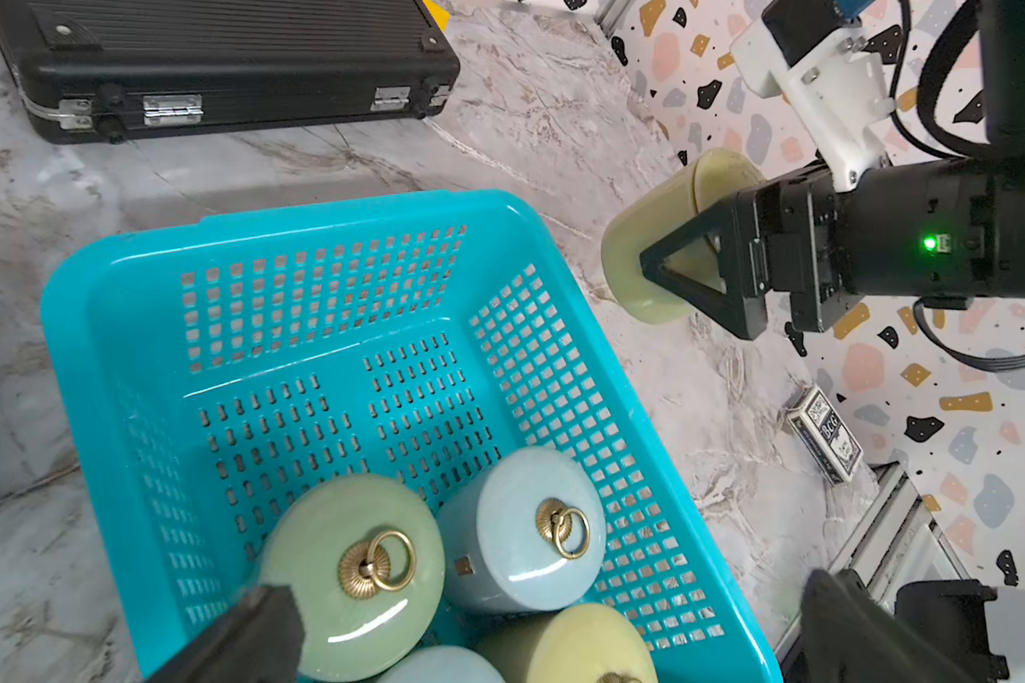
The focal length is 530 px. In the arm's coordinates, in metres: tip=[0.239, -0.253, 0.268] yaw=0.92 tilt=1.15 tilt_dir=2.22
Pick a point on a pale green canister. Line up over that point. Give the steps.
Pale green canister: at (350, 576)
Going straight down, the gripper lands at: (341, 655)
Error right in the picture ≈ -0.004 m
Error up in the picture ≈ 0.026 m
Picture right, in the arm's axes = (cos(yaw), sin(yaw)) = (cos(0.92), sin(0.92)) = (0.606, 0.796)
Picture up, in the arm's axes = (-sin(yaw), cos(yaw)) = (-0.796, 0.606)
Move = error right × picture right + error up × picture up = -0.004 × (0.606, 0.796) + 0.026 × (-0.796, 0.606) = (-0.023, 0.013) m
Goal = tip + move = (0.239, -0.253) + (-0.023, 0.013) = (0.216, -0.240) m
Length of the move = √((-0.023)² + 0.013²) = 0.026 m
Already lined up (within 0.02 m)? 0.026 ≥ 0.02, so no
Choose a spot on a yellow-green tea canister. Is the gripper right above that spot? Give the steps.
Yellow-green tea canister: at (645, 219)
Going straight down, the gripper lands at: (341, 655)
Error right in the picture ≈ 0.117 m
Error up in the picture ≈ 0.215 m
Picture right, in the arm's axes = (cos(yaw), sin(yaw)) = (cos(0.92), sin(0.92)) = (0.606, 0.796)
Picture up, in the arm's axes = (-sin(yaw), cos(yaw)) = (-0.796, 0.606)
Move = error right × picture right + error up × picture up = 0.117 × (0.606, 0.796) + 0.215 × (-0.796, 0.606) = (-0.100, 0.223) m
Goal = tip + move = (0.239, -0.253) + (-0.100, 0.223) = (0.139, -0.030) m
Length of the move = √((-0.100)² + 0.223²) = 0.244 m
Lined up (within 0.02 m)? 0.244 ≥ 0.02, so no
